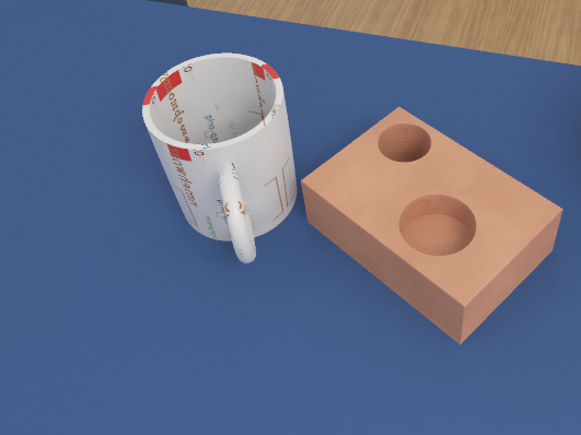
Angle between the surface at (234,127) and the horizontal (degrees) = 88
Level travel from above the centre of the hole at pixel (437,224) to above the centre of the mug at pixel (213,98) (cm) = 13.7
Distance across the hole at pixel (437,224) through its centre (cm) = 4.2
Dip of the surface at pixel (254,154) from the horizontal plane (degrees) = 89
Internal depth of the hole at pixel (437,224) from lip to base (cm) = 1.8
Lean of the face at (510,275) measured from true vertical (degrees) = 0
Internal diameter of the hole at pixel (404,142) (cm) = 3.3
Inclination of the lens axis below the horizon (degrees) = 51
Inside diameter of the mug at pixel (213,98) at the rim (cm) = 7.2
